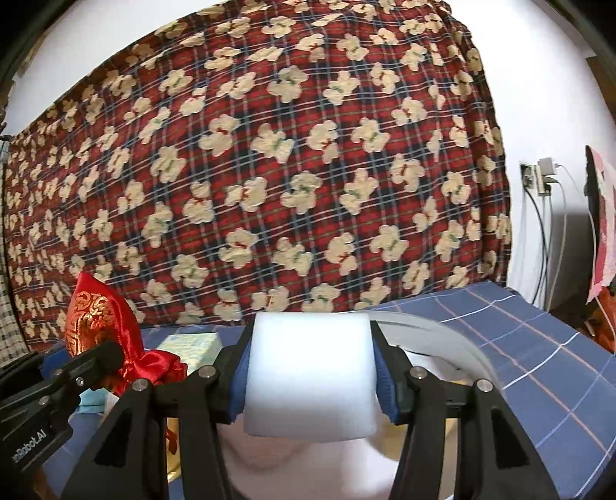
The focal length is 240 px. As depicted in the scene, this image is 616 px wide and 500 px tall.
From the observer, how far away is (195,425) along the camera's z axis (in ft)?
0.164

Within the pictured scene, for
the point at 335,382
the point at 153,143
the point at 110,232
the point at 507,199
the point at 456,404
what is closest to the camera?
the point at 456,404

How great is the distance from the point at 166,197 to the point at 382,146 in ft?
1.337

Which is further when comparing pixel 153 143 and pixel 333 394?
pixel 153 143

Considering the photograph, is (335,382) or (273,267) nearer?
(335,382)

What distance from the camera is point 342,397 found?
0.262 feet

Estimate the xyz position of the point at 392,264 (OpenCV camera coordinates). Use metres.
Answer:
(0.158, -0.001, 0.443)

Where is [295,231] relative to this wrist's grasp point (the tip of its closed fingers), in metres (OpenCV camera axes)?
(-0.028, -0.095, 0.287)

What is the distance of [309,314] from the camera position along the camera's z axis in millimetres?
106

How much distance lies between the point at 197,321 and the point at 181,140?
1.173 ft

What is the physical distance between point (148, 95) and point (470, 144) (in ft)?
2.357

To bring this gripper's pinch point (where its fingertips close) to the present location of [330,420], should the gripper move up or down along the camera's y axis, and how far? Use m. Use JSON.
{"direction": "down", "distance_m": 0.022}

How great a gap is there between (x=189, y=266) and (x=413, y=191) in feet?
1.463

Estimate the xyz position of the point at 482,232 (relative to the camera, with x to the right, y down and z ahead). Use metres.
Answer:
(0.396, -0.076, 0.438)

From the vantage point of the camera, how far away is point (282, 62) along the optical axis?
12.12 inches

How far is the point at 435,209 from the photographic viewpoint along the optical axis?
1.378 ft

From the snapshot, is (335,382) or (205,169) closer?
(335,382)

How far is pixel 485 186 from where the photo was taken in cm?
39.7

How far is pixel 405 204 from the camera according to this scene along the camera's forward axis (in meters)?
0.412

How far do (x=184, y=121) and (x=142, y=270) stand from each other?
0.982ft

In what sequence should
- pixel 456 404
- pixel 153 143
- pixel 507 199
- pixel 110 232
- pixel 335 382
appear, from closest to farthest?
pixel 456 404 < pixel 335 382 < pixel 153 143 < pixel 110 232 < pixel 507 199

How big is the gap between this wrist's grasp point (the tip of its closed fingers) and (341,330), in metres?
0.033

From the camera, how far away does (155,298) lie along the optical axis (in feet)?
1.351

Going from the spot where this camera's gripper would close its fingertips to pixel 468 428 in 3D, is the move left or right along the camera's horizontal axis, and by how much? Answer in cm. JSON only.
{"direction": "right", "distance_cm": 5.2}

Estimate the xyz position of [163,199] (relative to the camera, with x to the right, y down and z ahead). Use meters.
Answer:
(-0.268, -0.120, 0.358)

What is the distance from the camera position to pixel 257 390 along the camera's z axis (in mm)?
83

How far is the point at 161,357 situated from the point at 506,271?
0.657 metres
